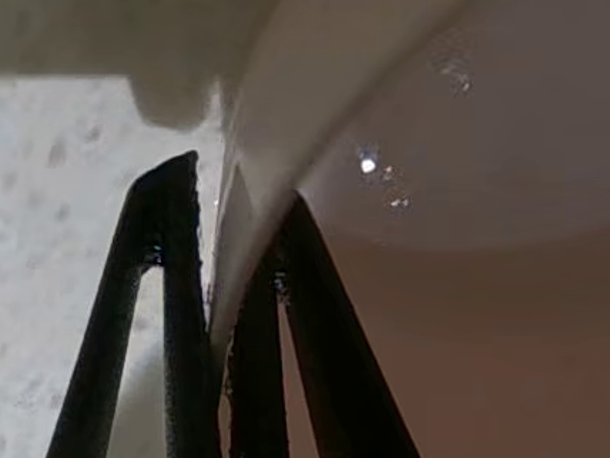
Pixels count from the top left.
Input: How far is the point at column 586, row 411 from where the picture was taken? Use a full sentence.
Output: Looking through the camera, the point at column 586, row 411 is about 17.3 centimeters away.
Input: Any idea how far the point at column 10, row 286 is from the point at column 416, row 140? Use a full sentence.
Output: The distance of the point at column 10, row 286 from the point at column 416, row 140 is about 7.2 centimeters.
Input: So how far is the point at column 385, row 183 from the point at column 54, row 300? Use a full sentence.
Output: The distance from the point at column 385, row 183 to the point at column 54, row 300 is 6.0 centimeters.
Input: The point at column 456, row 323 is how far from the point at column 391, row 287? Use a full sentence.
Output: The real-world distance between the point at column 391, row 287 and the point at column 456, row 323 is approximately 1.5 centimeters.
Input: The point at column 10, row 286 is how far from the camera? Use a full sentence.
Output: Judging by eye, the point at column 10, row 286 is 15.6 centimeters from the camera.
